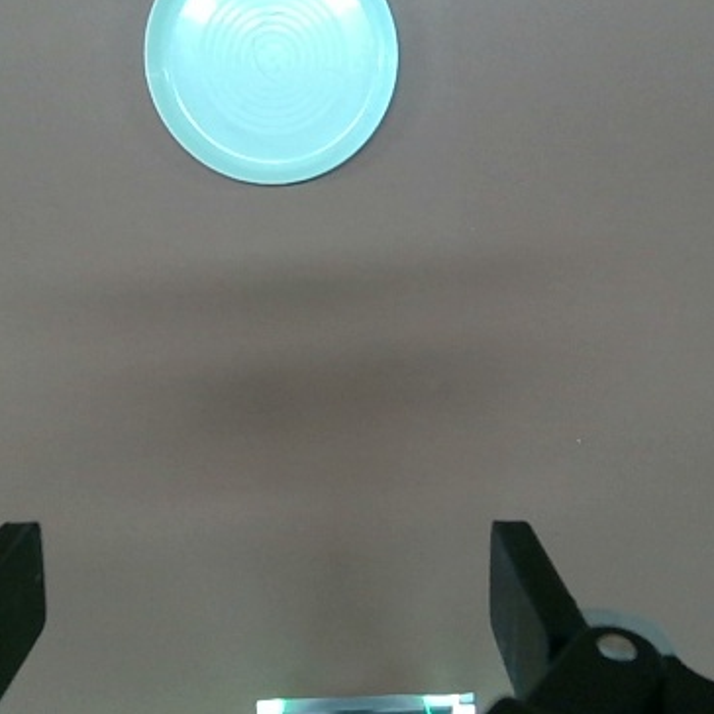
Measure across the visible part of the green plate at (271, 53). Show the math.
True size ≈ 18.6 cm
Edge pixels: (144, 54), (399, 54)
Apparent size = 399 - 144 = 255 px
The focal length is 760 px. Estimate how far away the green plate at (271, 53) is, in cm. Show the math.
Depth = focal length · true size / apparent size = 760 · 18.6 / 255 = 55.4 cm
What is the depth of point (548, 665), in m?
0.113
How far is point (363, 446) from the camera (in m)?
0.624
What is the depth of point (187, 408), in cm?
61.9
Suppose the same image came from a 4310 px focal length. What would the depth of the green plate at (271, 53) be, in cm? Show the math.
Depth = focal length · true size / apparent size = 4310 · 18.6 / 255 = 314.4 cm
